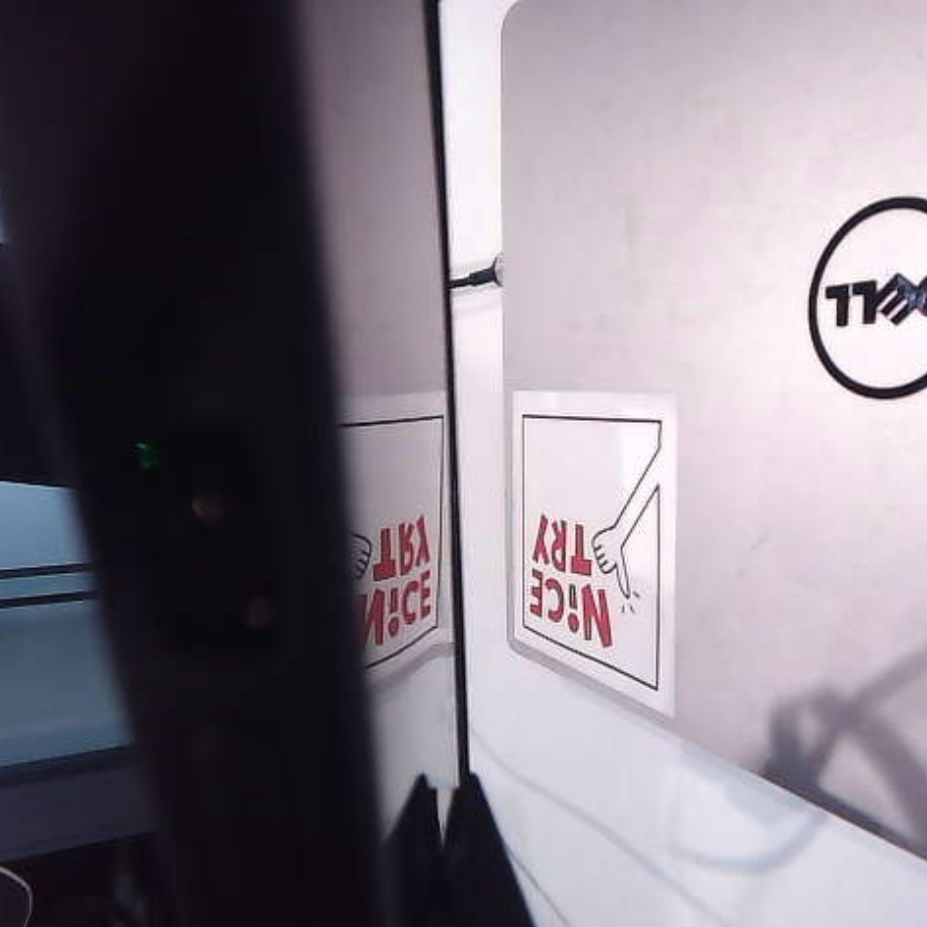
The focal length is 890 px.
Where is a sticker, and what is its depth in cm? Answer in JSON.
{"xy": [594, 452], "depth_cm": 27.6}
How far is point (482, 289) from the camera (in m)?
0.38
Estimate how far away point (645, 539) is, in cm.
25.6
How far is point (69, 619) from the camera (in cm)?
326.8
